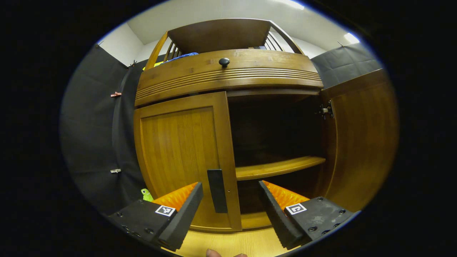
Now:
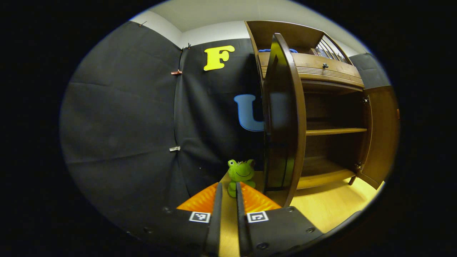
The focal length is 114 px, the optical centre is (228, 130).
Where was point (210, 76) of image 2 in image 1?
hidden
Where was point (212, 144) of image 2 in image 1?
hidden
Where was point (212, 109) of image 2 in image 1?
hidden
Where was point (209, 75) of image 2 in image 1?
hidden
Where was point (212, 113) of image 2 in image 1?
hidden
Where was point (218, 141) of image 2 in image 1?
hidden
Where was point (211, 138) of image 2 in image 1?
hidden
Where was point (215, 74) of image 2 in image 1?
hidden
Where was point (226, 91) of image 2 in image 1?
hidden
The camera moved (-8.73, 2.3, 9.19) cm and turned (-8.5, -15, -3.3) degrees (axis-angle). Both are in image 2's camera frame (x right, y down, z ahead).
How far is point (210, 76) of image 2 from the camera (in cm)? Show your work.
Same point in image 1: hidden, so can't triangulate
Depth ≈ 63.5 cm
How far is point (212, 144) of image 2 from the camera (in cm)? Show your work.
Same point in image 1: hidden, so can't triangulate
Depth ≈ 68.1 cm
